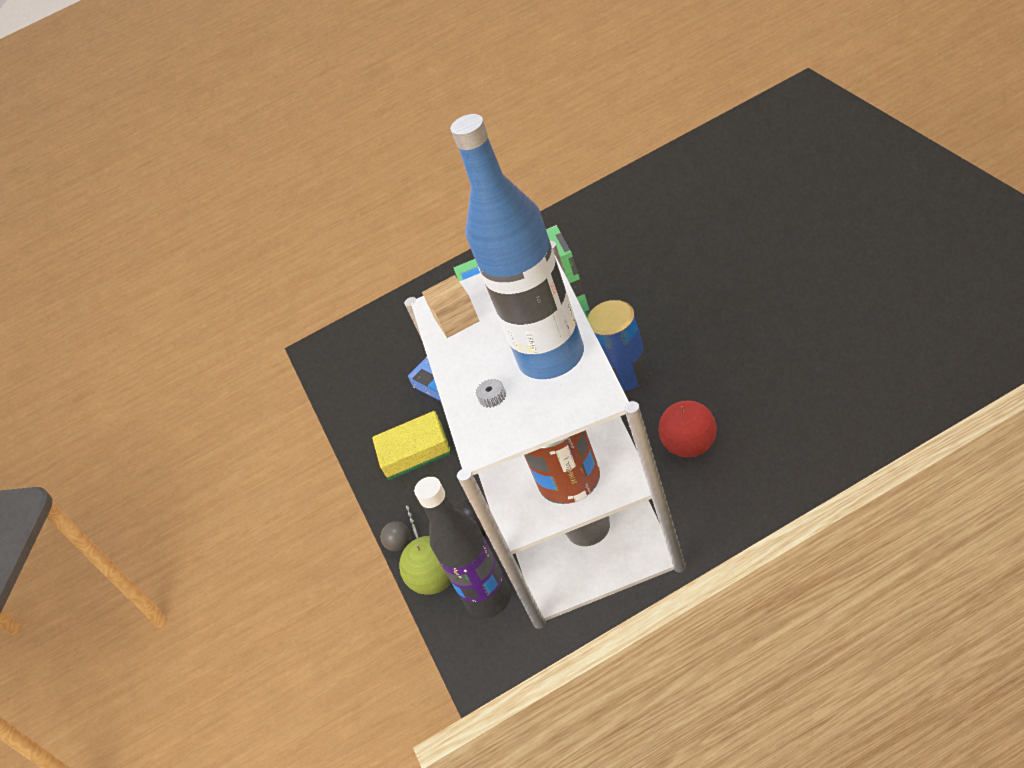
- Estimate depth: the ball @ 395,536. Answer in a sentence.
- The ball @ 395,536 sits 1.39 m from the camera.
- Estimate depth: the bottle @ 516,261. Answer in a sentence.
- The bottle @ 516,261 sits 1.01 m from the camera.
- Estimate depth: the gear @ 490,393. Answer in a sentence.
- The gear @ 490,393 sits 1.12 m from the camera.
